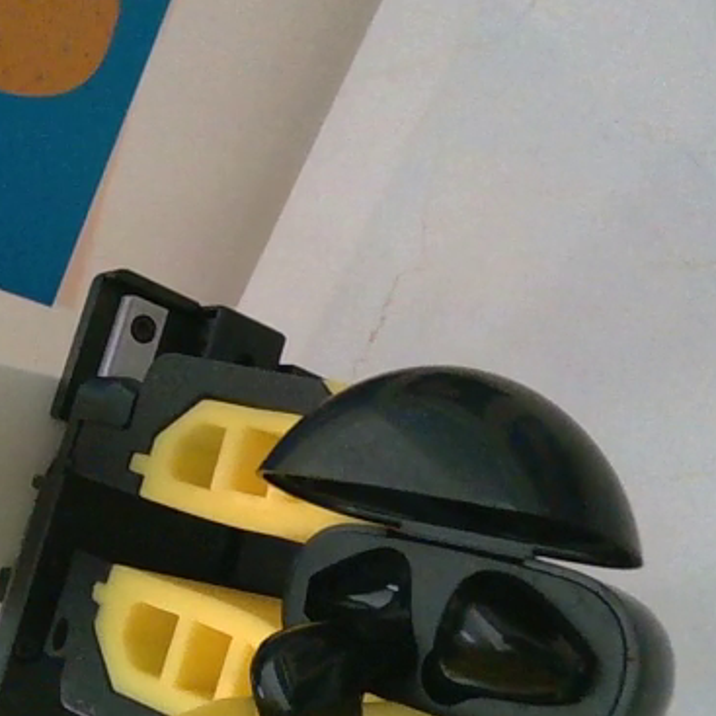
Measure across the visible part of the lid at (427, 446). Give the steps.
Actual span: about 3.7 cm
Edges: (299, 422), (619, 484)
Apparent span = sqrt((619 - 299)^2 + (484 - 422)^2) = 326 px
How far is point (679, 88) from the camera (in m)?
0.34
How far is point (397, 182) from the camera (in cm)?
50.5
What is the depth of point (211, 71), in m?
0.63
